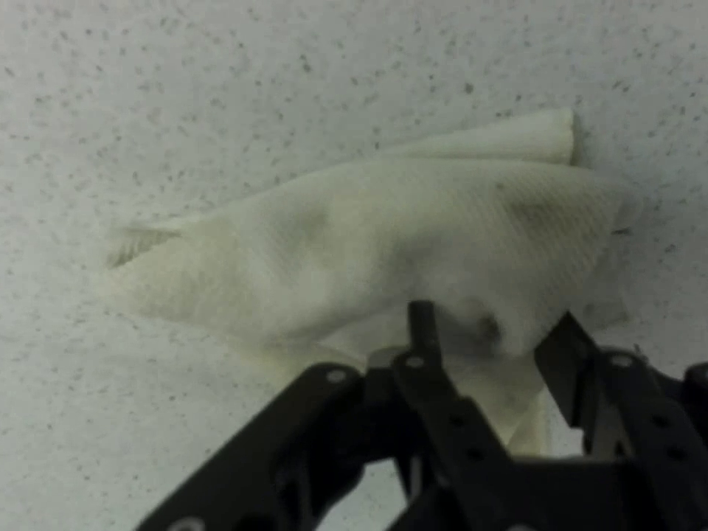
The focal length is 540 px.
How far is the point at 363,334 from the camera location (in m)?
0.180

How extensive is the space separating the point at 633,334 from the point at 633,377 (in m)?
0.115

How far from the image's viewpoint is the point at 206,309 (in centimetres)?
16.2

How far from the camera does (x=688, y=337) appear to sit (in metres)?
0.219

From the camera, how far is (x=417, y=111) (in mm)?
170

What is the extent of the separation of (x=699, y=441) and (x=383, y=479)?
0.199 meters

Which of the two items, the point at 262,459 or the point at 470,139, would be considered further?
the point at 470,139

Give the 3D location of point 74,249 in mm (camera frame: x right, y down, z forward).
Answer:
(-96, -5, 192)

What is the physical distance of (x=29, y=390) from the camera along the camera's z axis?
22.4 centimetres

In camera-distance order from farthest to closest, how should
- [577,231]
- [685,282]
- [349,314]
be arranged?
[685,282]
[349,314]
[577,231]

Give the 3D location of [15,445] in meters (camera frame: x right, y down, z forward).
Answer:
(-0.145, 0.078, 0.241)

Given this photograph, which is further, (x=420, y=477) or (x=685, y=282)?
(x=685, y=282)

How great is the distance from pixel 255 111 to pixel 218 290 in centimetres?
5.7

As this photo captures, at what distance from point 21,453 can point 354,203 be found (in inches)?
7.75

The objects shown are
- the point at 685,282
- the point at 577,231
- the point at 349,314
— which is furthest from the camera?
the point at 685,282

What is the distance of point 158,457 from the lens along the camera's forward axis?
0.820 feet

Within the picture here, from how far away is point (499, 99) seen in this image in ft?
0.550

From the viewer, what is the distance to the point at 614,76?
0.537ft

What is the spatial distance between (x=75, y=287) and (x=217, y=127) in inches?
3.21

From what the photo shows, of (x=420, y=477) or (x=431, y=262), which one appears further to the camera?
(x=431, y=262)

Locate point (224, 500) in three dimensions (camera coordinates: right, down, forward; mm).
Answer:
(-20, 37, 86)

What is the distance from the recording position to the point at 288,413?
0.353 feet

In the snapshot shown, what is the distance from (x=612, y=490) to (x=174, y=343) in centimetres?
17.1
